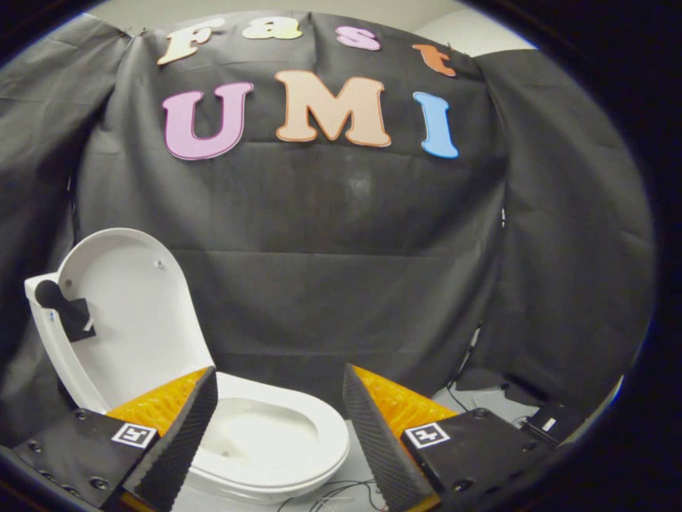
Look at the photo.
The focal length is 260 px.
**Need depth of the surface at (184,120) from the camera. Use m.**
Estimated at 0.582 metres.

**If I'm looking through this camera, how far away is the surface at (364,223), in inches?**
The camera is 30.0 inches from the surface at (364,223).

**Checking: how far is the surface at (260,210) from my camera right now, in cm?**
Looks like 69.3 centimetres.

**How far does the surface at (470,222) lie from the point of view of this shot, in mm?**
Roughly 888 millimetres from the viewpoint.

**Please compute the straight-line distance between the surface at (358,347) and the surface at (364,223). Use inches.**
approx 18.2 inches

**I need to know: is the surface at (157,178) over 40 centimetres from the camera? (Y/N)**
Y

